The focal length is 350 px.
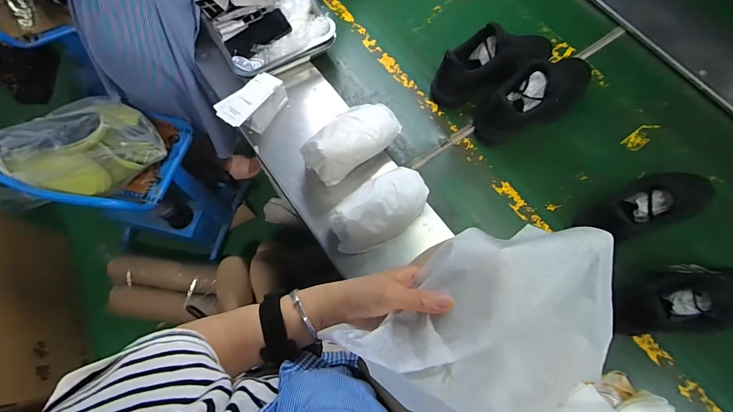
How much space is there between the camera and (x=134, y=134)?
0.895 m

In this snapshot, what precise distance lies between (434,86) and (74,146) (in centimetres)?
86.1

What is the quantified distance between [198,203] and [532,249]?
112.8 centimetres

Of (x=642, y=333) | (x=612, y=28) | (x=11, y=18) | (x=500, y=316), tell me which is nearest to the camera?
(x=500, y=316)

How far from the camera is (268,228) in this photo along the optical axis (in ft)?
4.814

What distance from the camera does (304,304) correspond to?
1.125 ft

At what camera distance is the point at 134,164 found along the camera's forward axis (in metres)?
0.864

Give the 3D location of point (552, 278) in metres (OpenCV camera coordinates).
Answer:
(0.190, 0.074, 0.347)

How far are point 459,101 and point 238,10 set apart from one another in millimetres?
587

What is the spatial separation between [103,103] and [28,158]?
0.727 ft

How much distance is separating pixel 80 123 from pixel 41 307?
0.697m

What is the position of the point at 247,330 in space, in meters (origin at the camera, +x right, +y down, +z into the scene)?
(-0.116, 0.122, 0.341)

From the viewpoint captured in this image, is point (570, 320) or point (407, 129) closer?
point (570, 320)

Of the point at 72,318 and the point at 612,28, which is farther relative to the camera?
the point at 72,318

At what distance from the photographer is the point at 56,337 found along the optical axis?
1.141 m

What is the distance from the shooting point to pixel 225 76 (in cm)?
95.6

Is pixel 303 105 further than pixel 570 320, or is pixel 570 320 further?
pixel 303 105

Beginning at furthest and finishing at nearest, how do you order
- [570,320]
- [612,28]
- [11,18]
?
1. [11,18]
2. [612,28]
3. [570,320]

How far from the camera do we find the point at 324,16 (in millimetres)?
834

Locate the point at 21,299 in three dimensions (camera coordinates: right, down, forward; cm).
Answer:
(-105.0, 28.4, 108.7)

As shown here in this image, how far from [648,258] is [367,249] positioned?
0.545 m

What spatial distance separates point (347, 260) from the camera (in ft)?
2.319

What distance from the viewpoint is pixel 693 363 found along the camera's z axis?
64.5cm
